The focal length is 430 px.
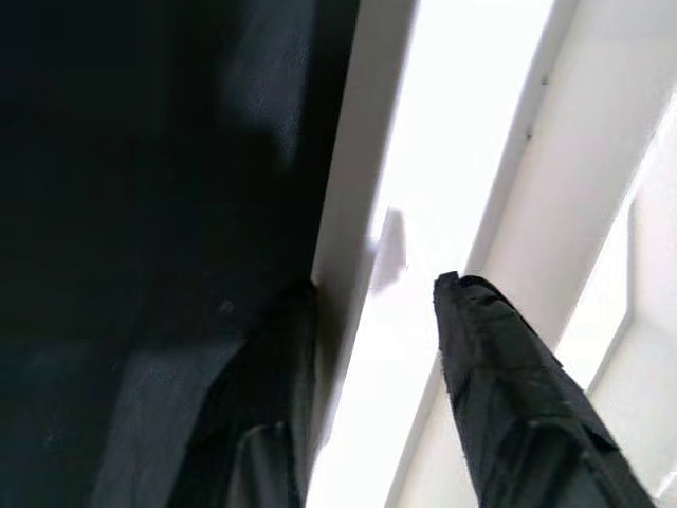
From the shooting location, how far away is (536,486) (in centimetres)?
6.3

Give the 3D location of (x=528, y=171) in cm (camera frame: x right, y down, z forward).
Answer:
(6.2, -2.5, 14.0)

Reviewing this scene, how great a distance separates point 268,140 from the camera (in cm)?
10.1

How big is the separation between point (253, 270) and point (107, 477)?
77 millimetres

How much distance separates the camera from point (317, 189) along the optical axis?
107 millimetres

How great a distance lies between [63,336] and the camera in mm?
103

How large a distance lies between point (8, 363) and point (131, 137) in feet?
0.204

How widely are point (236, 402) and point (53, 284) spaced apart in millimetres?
61

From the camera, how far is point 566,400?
6.4 centimetres

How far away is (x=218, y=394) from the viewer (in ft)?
0.225

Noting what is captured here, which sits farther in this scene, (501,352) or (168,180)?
(168,180)

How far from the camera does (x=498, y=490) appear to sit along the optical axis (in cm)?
6.7

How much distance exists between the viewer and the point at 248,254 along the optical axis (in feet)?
0.355

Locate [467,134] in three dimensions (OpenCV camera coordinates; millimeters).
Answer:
(39, -34, 128)

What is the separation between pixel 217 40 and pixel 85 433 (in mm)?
106

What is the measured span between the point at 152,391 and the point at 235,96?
8.1 centimetres

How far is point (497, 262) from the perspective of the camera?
5.71 inches

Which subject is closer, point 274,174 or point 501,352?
point 501,352

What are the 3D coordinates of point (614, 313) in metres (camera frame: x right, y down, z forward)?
(0.123, 0.029, 0.190)

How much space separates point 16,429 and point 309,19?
0.404 feet
